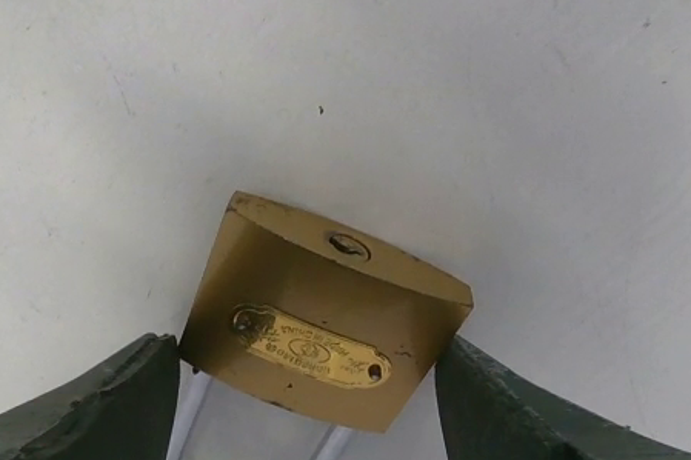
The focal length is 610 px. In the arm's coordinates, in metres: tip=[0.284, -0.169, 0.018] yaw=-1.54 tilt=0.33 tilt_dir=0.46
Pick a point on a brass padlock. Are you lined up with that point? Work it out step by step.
Brass padlock: at (316, 317)
Spot straight below the gripper: (305, 349)
Error right in the image ≈ 0.005 m
Error up in the image ≈ 0.020 m
Image right, in the arm's axes = (cos(yaw), sin(yaw)) = (cos(-1.54), sin(-1.54)) = (0.031, -1.000)
Image up, in the arm's axes = (-sin(yaw), cos(yaw)) = (1.000, 0.031)
Move = error right × image right + error up × image up = 0.005 × (0.031, -1.000) + 0.020 × (1.000, 0.031) = (0.020, -0.004) m
Target = tip + move = (0.284, -0.169) + (0.020, -0.004) = (0.304, -0.173) m
Length of the move = √(0.020² + (-0.004)²) = 0.02040 m
Lined up (within 0.02 m)? 0.02040 ≥ 0.02, so no
